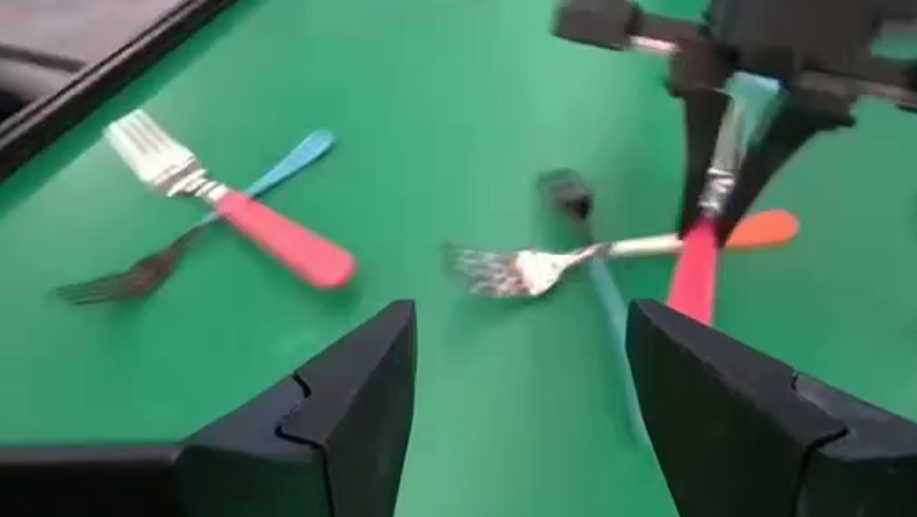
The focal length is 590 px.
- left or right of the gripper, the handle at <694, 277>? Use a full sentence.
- In this image, the handle at <694, 277> sits on the gripper's right.
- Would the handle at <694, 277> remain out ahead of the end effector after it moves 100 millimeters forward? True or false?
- True.
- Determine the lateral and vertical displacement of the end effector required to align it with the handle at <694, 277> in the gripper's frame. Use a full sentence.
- The in-plane displacement from the gripper axis to the handle at <694, 277> amounts to 85 millimeters to the right and 52 millimeters down.
